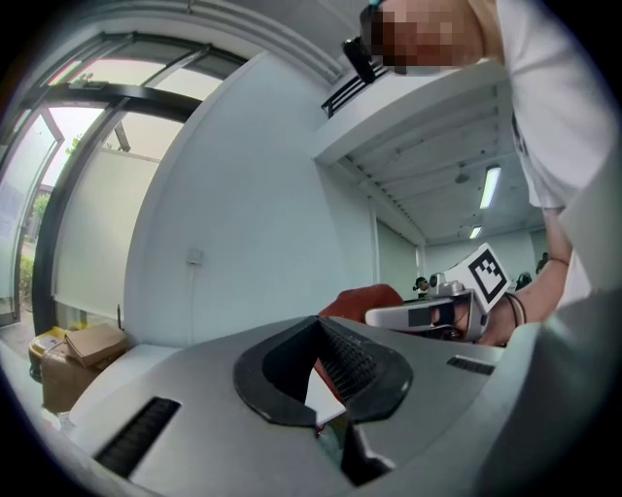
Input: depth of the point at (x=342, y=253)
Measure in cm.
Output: 145.3cm.
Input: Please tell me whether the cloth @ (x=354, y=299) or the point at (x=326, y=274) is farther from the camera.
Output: The point at (x=326, y=274).
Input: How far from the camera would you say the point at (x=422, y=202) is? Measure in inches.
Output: 92.2in.
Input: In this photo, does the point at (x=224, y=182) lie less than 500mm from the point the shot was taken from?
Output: No.
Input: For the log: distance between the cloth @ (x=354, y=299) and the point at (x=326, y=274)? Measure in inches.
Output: 42.9in.
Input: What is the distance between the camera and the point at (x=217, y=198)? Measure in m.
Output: 0.766m.
